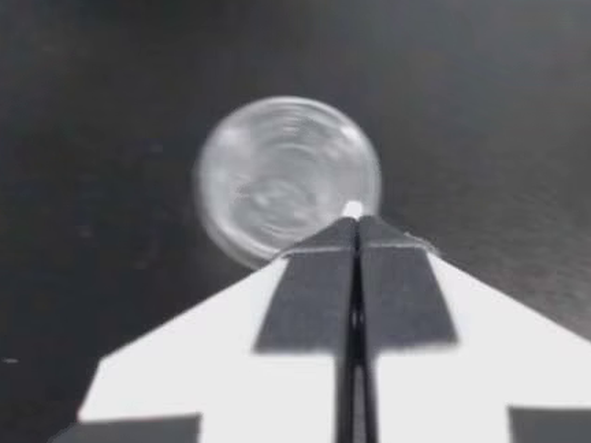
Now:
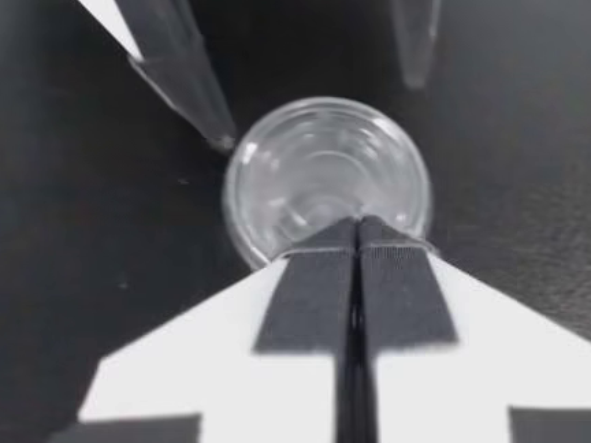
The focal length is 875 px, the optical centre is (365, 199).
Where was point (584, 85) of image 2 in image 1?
[521, 122]
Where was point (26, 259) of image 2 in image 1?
[6, 200]
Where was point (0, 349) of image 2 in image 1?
out of view
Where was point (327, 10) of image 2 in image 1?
[308, 18]
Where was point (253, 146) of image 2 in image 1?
[228, 136]
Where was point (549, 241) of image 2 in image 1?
[471, 252]
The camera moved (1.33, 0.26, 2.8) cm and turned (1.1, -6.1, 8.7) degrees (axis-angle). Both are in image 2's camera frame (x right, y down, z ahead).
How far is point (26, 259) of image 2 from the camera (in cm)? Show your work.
Match in image 1: (6, 200)
Lens distortion: small
Corrected for the turn = (6, 200) rotated by (-1.1, 6.1, -8.7) degrees = (115, 262)
Disparity in x = 115 - 26 = 89 px
Pixels from centre = 115 - 365 = -250 px
Depth = (focal length * move right - pixels from centre * move ahead) / disparity = (875 * 1.33 - (-250) * 2.8) / 89 = (1163.75 - (-700)) / 89 = 1863.75 / 89 = 20.9 cm
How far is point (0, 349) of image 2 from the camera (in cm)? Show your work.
Match in image 1: out of view, so can't triangulate
Depth: about 20.3 cm
